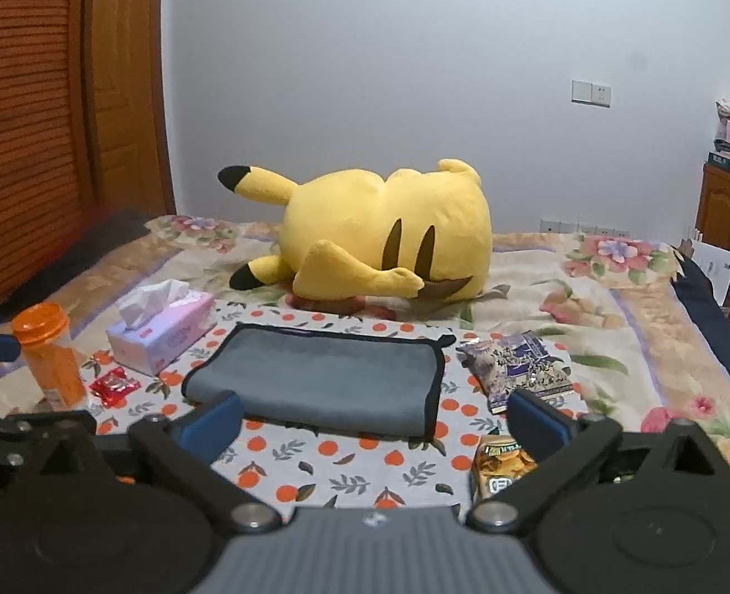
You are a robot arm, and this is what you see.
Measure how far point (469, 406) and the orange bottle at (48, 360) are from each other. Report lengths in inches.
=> Around 20.3 inches.
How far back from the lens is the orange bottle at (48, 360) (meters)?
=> 0.385 meters, roughly.
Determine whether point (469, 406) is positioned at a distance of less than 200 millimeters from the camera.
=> no
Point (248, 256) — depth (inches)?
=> Its depth is about 38.5 inches.
